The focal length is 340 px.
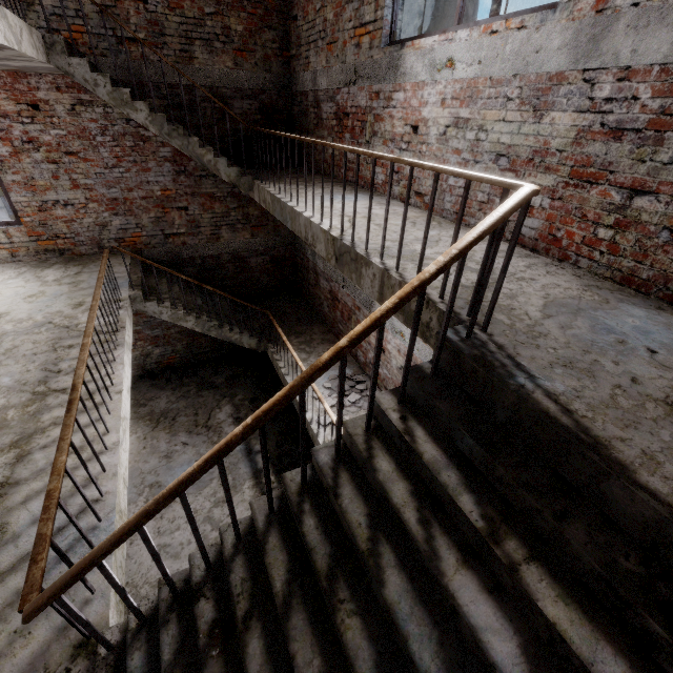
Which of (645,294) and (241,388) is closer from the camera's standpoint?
(645,294)

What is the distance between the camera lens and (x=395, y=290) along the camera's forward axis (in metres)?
2.65

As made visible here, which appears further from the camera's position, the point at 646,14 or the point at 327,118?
the point at 327,118

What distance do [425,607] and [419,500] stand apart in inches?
16.1

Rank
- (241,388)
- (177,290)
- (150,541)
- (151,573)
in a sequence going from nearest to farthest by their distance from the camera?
(150,541) < (151,573) < (177,290) < (241,388)

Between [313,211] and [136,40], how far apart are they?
552cm

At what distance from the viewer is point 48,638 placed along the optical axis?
213 centimetres

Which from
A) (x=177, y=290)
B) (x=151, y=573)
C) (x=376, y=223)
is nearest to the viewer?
(x=376, y=223)

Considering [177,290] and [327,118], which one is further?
[177,290]

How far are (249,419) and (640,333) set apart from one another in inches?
92.3

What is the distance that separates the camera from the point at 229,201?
8.14m

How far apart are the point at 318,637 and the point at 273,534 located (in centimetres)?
52

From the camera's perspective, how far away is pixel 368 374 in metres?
7.00

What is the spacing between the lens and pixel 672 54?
2.13 metres

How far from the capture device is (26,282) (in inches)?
245

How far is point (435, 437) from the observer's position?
1.78 metres

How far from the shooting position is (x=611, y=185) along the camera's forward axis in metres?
2.57

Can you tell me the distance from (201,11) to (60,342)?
6.47m

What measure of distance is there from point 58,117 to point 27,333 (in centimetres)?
423

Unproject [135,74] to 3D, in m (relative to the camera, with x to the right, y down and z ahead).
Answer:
(-3.78, -4.92, 6.31)

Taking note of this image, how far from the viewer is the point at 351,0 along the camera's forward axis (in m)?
4.91

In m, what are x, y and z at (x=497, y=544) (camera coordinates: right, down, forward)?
(0.64, 0.83, 1.34)

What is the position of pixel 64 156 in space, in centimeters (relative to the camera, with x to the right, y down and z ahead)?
(-522, -346, 646)
